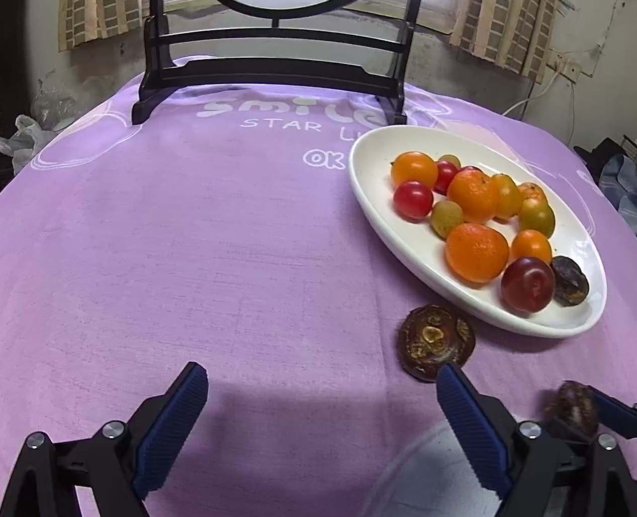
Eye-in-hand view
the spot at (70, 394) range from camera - 11.4 centimeters.
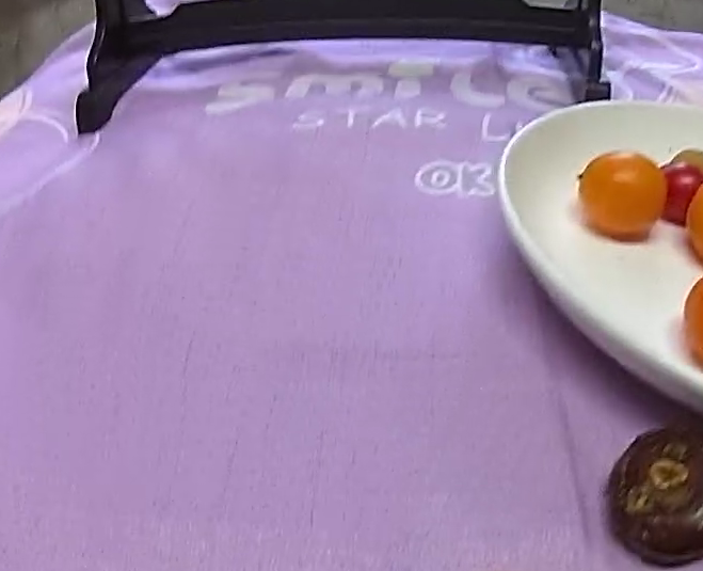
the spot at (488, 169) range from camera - 33.5 centimeters.
